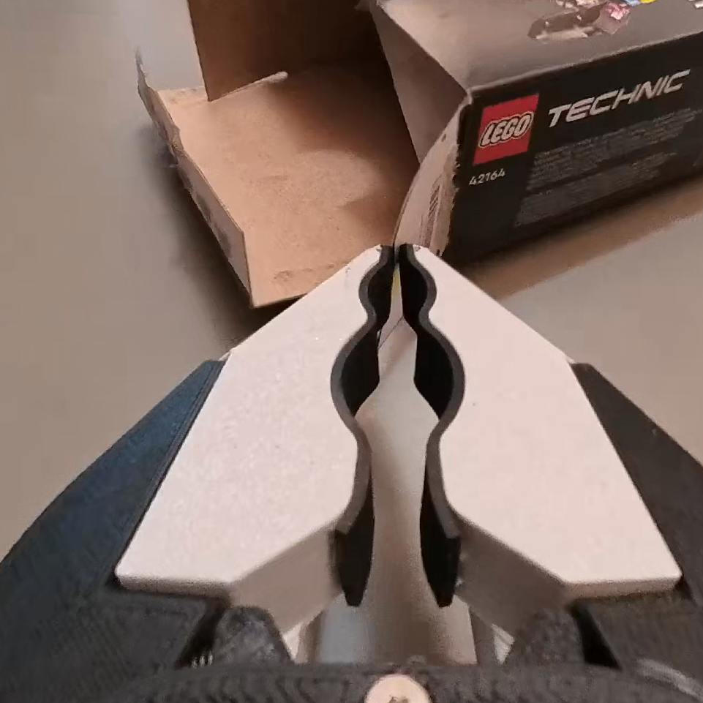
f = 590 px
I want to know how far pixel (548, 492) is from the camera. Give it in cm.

Roughly 7.3 cm

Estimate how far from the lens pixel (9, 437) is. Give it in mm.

Roughly 192 mm

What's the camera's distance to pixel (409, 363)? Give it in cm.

Roughly 20.4 cm

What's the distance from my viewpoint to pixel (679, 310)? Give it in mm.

Roughly 214 mm

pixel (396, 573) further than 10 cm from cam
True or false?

True

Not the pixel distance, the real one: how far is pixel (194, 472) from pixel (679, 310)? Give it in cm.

Roughly 20.1 cm

